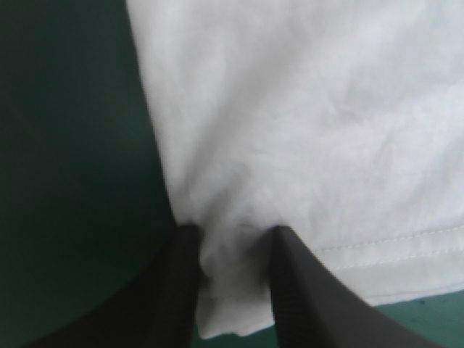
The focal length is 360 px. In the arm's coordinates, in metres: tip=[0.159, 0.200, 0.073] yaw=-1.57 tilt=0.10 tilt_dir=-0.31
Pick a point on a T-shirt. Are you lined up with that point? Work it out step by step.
T-shirt: pixel (304, 109)
Where the gripper would land: (235, 251)
Gap right in the image ≈ 0.019 m
Gap up in the image ≈ 0.050 m
Image right, in the arm's axes = (cos(yaw), sin(yaw)) = (cos(-1.57), sin(-1.57)) = (0.001, -1.000)
Image up, in the arm's axes = (-sin(yaw), cos(yaw)) = (1.000, 0.001)
Move = gap right · image right + gap up · image up = 0.019 · (0.001, -1.000) + 0.050 · (1.000, 0.001) = (0.050, -0.019) m
Goal = tip + move = (0.159, 0.200) + (0.050, -0.019) = (0.209, 0.181) m
Length of the move = √(0.050² + (-0.019)²) = 0.053 m
Lined up (within 0.02 m)? 0.053 ≥ 0.02, so no
